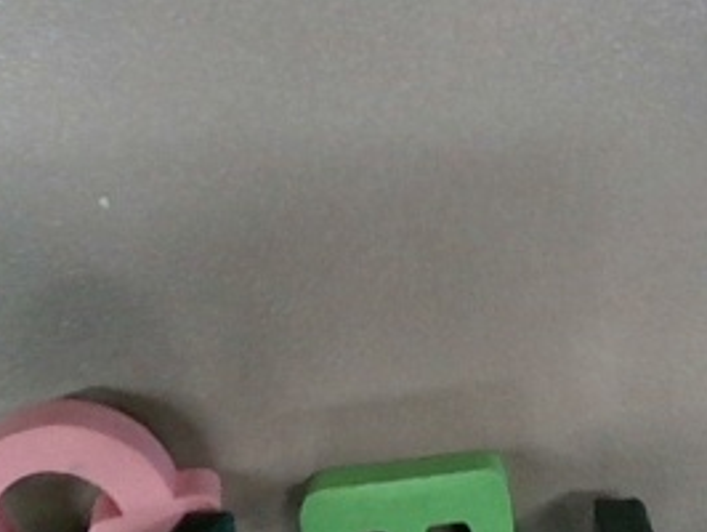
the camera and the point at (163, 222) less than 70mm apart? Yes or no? no
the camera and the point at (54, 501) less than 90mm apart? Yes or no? no
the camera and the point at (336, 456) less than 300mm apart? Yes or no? yes
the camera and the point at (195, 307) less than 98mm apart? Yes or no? no
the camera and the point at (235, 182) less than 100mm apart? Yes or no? no
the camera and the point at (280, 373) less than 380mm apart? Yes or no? yes
